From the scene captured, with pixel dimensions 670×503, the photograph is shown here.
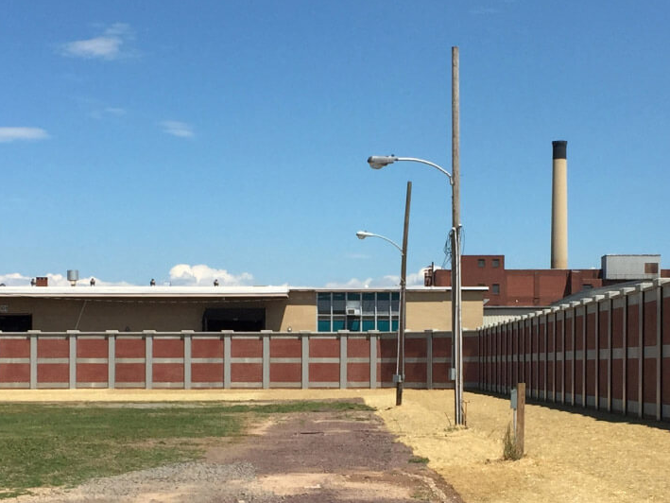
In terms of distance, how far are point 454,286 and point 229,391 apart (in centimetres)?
4374

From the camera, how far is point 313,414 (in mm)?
48676

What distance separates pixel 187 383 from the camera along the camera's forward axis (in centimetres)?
7961

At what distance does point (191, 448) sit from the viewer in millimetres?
30761

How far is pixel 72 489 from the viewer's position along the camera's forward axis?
2145 cm

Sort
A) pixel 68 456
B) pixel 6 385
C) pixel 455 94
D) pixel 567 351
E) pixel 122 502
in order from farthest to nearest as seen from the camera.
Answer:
pixel 6 385 → pixel 567 351 → pixel 455 94 → pixel 68 456 → pixel 122 502

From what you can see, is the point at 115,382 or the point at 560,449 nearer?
the point at 560,449

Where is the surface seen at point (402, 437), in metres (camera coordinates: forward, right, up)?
(34.05, 1.74, -4.78)

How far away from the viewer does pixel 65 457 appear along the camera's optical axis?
91.7 feet

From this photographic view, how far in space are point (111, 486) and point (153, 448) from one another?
8906 millimetres

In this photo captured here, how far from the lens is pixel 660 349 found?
41.2 meters

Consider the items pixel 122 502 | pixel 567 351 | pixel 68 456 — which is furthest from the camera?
pixel 567 351

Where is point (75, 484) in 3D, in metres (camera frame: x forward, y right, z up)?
(22.22, -4.33, -3.88)

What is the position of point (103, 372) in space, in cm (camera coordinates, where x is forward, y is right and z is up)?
(8041, -1401, -734)

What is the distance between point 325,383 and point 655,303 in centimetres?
3987

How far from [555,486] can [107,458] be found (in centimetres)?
1118

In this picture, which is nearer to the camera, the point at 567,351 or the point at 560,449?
the point at 560,449

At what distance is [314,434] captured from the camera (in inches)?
1424

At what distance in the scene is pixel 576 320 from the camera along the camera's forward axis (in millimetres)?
55626

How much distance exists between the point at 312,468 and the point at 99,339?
57.1 m

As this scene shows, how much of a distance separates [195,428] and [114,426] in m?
2.92

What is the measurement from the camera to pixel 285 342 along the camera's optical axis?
3162 inches

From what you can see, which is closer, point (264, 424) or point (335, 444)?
point (335, 444)
